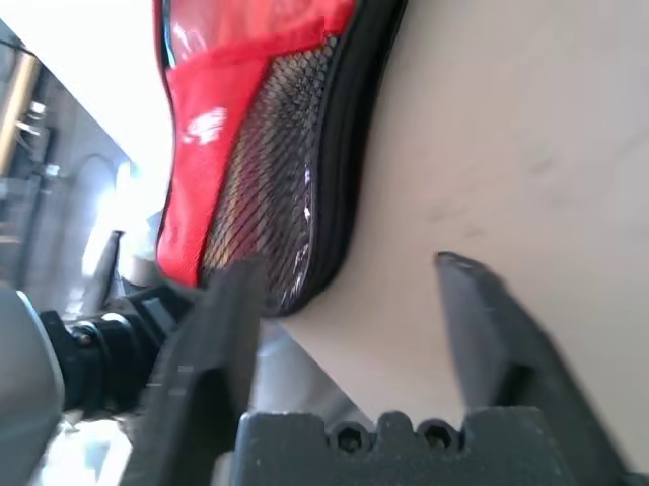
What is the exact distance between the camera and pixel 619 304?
0.357 feet

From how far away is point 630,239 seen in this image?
0.109 m

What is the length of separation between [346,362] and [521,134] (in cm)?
10.6

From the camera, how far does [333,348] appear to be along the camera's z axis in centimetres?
16.6

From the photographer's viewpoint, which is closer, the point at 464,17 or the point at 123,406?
the point at 464,17

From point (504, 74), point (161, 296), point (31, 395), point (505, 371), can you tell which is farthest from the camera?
point (161, 296)

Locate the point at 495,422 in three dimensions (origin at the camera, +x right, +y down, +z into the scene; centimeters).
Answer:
(2.9, 3.0, 6.6)

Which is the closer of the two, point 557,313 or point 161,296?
point 557,313

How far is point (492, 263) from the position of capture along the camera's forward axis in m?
0.131

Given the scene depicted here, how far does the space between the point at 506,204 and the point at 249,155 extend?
0.323 feet

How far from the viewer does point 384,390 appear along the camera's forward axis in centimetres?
15.1

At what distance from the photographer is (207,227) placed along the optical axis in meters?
0.172

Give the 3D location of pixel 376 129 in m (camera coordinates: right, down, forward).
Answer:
(0.024, -0.047, 0.165)

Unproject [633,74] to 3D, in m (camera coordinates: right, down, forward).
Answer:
(0.090, -0.048, 0.113)

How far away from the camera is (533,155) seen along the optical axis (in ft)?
0.416

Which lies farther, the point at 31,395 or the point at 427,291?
the point at 31,395

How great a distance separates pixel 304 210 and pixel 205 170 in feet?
0.175

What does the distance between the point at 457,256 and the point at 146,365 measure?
0.932ft

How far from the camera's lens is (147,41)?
0.941ft

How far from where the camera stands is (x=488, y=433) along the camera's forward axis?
0.064 m

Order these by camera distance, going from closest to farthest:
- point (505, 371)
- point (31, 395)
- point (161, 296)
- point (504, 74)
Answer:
point (505, 371) → point (504, 74) → point (31, 395) → point (161, 296)

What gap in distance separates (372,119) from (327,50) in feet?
0.108
